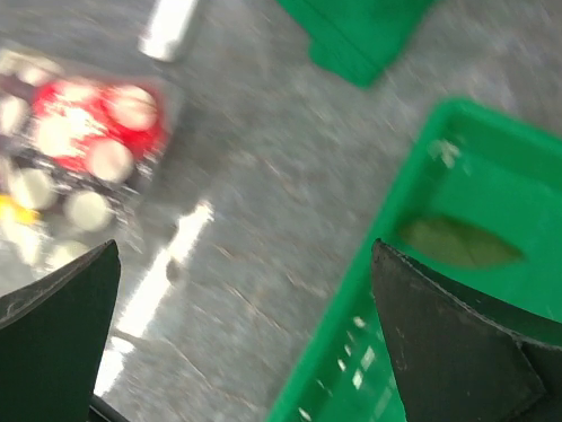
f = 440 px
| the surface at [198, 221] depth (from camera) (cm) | 40 |
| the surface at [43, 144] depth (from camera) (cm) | 30 |
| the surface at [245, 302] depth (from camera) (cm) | 38 |
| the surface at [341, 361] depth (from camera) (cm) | 36 |
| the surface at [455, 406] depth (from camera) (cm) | 9 |
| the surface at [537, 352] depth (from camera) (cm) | 7 |
